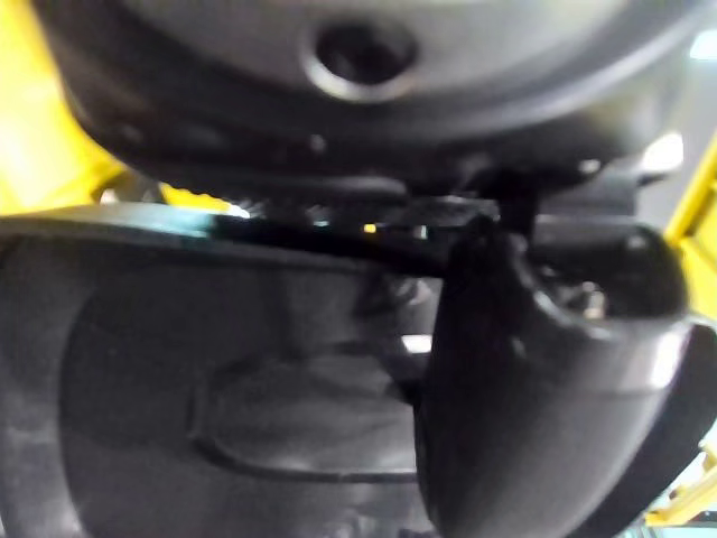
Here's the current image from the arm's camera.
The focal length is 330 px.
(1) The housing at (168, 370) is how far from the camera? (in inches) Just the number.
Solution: 4
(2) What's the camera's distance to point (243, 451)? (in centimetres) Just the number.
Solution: 13
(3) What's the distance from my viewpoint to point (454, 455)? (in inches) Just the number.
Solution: 3
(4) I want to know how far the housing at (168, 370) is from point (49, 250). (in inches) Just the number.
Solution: 2
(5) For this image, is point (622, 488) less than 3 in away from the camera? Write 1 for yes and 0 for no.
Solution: 0
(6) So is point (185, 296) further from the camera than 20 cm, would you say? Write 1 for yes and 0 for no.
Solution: 0
